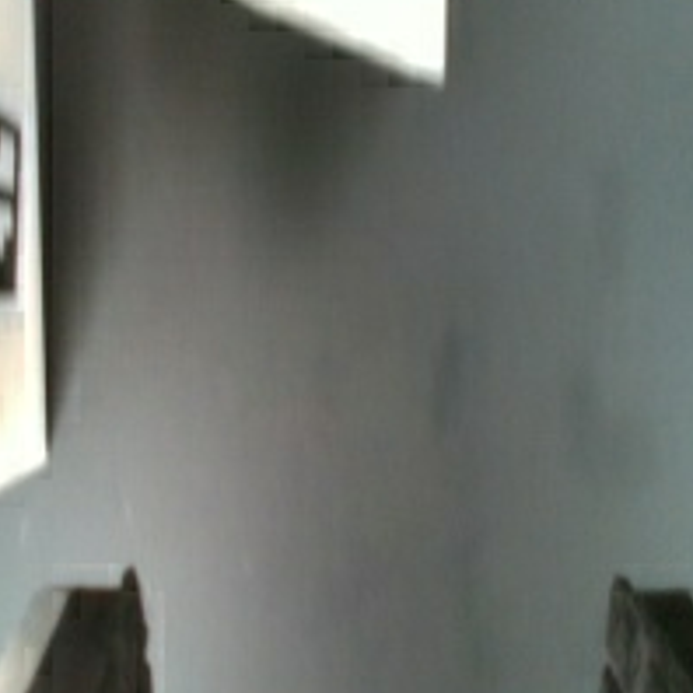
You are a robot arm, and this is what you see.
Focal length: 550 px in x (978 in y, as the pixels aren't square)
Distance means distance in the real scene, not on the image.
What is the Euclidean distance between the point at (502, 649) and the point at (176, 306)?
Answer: Around 9.3cm.
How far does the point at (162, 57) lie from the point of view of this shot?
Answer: That's 11.9cm.
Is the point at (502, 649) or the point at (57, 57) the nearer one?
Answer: Pretty sure it's the point at (57, 57).
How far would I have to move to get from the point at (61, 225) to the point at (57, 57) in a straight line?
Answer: About 2.1cm.
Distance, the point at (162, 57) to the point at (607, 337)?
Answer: About 10.6cm, straight-line.
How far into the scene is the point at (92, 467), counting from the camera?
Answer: Somewhere near 13.2cm.
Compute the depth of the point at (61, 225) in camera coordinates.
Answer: About 12.3cm.
